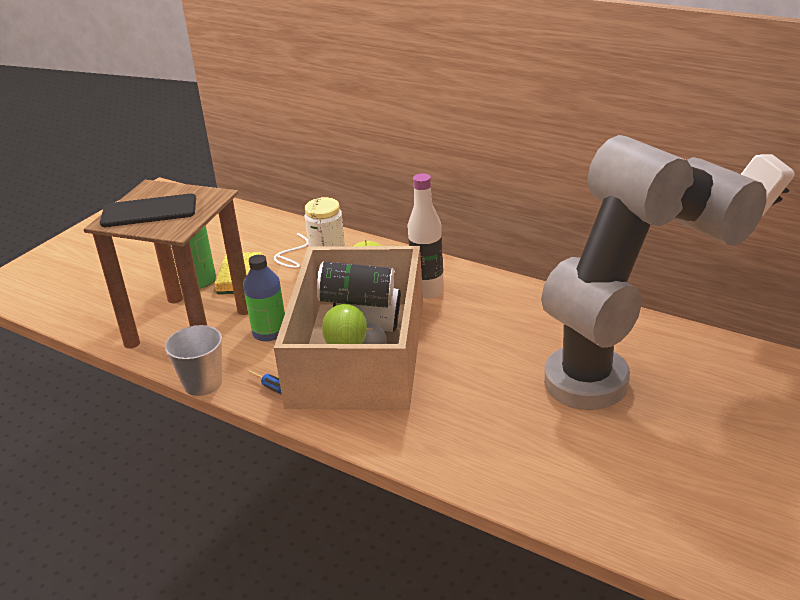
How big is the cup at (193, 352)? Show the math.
Physical size ≈ 11.4 cm
Edge pixels: (193, 326), (193, 395)
Size in the image = 395 - 326 = 69 px
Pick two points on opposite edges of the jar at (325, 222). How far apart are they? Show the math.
Physical size ≈ 6.6 cm
Edge pixels: (306, 224), (341, 221)
Size in the image = √((341 - 306)² + (224 - 221)²) = 35 px
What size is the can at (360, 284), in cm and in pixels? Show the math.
Physical size ≈ 12.1 cm
Edge pixels: (318, 280), (393, 288)
Size in the image = √((393 - 318)² + (288 - 280)²) = 75 px
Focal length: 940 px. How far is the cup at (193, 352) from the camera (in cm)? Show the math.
Distance from the camera = focal length × physical size / size in the image = 940 × 11.4 / 69 = 155.3 cm
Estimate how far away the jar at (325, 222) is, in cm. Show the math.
Distance from the camera = focal length × physical size / size in the image = 940 × 6.6 / 35 = 177.3 cm
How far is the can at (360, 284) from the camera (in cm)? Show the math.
Distance from the camera = focal length × physical size / size in the image = 940 × 12.1 / 75 = 151.7 cm
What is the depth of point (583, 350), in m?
1.407
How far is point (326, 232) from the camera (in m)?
1.784
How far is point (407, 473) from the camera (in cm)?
134.8
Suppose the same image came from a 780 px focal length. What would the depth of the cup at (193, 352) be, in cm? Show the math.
Distance from the camera = focal length × physical size / size in the image = 780 × 11.4 / 69 = 128.9 cm
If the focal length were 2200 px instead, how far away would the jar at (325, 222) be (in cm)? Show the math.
Distance from the camera = focal length × physical size / size in the image = 2200 × 6.6 / 35 = 414.9 cm
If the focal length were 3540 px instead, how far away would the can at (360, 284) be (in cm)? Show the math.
Distance from the camera = focal length × physical size / size in the image = 3540 × 12.1 / 75 = 571.1 cm
